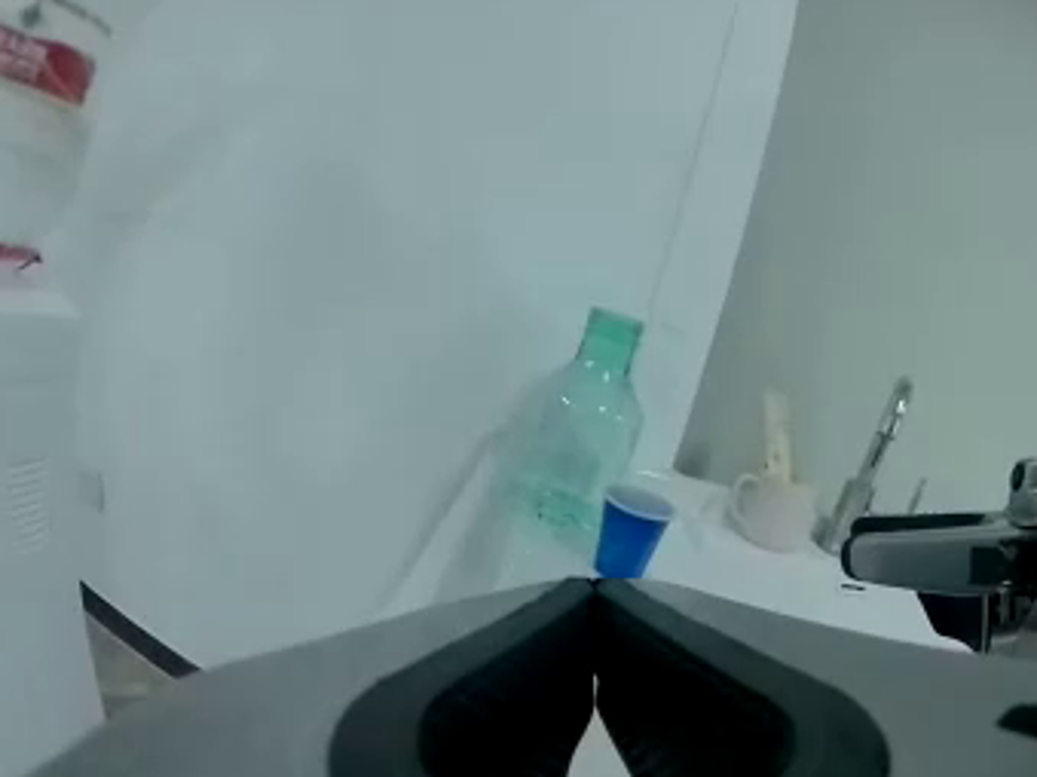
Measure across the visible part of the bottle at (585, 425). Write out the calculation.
Real size ≈ 12.5 cm
Opposite edges: (533, 401), (635, 449)
Apparent size = √((635 - 533)² + (449 - 401)²) = 113 px
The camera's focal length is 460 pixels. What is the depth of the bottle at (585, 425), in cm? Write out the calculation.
Depth = focal length · real size / apparent size = 460 · 12.5 / 113 = 50.9 cm
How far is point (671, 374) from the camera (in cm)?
63.0
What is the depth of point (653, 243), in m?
0.625
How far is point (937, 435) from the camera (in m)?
0.791
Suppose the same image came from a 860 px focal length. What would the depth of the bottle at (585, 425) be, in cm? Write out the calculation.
Depth = focal length · real size / apparent size = 860 · 12.5 / 113 = 95.1 cm
